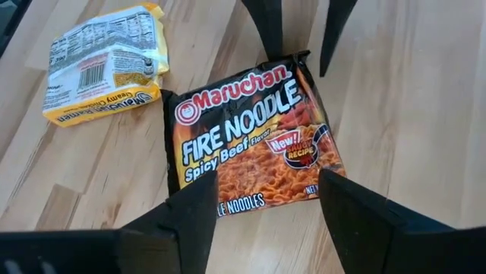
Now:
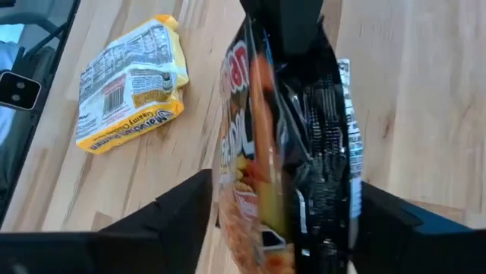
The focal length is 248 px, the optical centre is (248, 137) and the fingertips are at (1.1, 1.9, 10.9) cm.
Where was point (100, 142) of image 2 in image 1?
[69, 115]
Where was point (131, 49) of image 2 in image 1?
[114, 30]
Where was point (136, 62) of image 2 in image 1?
[119, 43]
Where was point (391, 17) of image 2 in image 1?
[347, 47]
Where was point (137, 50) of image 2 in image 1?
[120, 32]
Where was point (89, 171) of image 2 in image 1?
[49, 143]
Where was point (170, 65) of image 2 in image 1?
[153, 51]
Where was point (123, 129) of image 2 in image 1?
[98, 105]
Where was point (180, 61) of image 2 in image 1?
[163, 50]
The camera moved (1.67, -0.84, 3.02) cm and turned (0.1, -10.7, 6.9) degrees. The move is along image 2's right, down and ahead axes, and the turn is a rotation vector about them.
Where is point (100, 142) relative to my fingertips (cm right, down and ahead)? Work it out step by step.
In image 1: (69, 115)
Lens distortion: small
Without the rotation = (69, 115) rotated by (-0.1, 10.7, -6.9) degrees = (131, 135)
Parallax in x = 131 - 100 = 31 px
Pixels from centre = 131 - 248 = -117 px
Depth = (focal length * move right - pixels from centre * move ahead) / parallax = (248 * 1.67 - (-117) * 3.02) / 31 = (414.16 - (-353.34)) / 31 = 767.5 / 31 = 24.8 cm
Right of the camera ≈ -15.0 cm
Down from the camera ≈ 0.6 cm
Offset = (right, down, depth) - fingertips = (-15.0, 0.6, 24.8) - (1.1, 1.9, 10.9) = (-16.1, -1.3, 13.9) cm
Would closing now pinch that exact spot? no
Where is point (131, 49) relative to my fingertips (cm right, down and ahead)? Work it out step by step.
In image 1: (114, 30)
Lens distortion: small
Without the rotation = (114, 30) rotated by (-0.1, 10.7, -6.9) degrees = (158, 52)
Parallax in x = 158 - 131 = 27 px
Pixels from centre = 158 - 248 = -90 px
Depth = (focal length * move right - pixels from centre * move ahead) / parallax = (248 * 1.67 - (-90) * 3.02) / 27 = (414.16 - (-271.8)) / 27 = 685.96 / 27 = 25.4 cm
Right of the camera = (x - centre x) * depth / focal length = (131 - 248) * 25.4 / 248 = -12.0 cm
Down from the camera = (y - centre y) * depth / focal length = (49 - 137) * 25.4 / 248 = -9.0 cm
Offset = (right, down, depth) - fingertips = (-12.0, -9.0, 25.4) - (1.1, 1.9, 10.9) = (-13.1, -10.9, 14.5) cm
Would closing now pinch that exact spot? no
